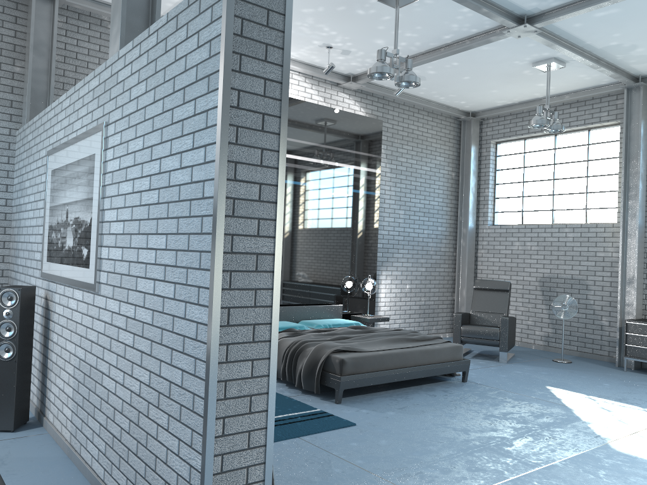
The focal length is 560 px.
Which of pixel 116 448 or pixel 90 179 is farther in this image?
pixel 90 179

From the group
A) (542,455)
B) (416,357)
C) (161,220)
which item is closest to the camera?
(161,220)

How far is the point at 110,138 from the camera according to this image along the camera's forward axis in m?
3.27

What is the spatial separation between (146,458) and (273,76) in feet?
6.02

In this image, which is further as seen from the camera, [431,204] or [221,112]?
[431,204]

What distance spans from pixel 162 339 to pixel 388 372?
11.2ft

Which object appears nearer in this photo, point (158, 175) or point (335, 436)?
point (158, 175)

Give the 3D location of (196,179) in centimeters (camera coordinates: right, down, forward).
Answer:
(-53, -26, 233)

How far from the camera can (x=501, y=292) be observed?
27.5 feet

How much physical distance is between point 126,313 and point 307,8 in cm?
429

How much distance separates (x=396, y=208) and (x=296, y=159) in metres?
2.20

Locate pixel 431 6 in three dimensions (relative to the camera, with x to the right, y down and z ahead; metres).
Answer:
(1.12, -2.45, 5.82)

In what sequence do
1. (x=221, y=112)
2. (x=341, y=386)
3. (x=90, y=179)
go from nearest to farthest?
(x=221, y=112) → (x=90, y=179) → (x=341, y=386)

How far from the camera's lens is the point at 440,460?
12.6ft

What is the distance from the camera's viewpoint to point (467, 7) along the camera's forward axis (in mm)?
5538

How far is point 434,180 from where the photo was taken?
9698 millimetres

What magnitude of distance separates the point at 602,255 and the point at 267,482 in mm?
7378

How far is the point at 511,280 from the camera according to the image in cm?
941

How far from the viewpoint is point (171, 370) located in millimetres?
2441

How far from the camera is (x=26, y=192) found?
5.18 metres

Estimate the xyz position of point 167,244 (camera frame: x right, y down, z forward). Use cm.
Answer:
(-71, 1, 254)

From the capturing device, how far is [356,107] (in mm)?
8584

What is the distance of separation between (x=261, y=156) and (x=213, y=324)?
0.70 meters
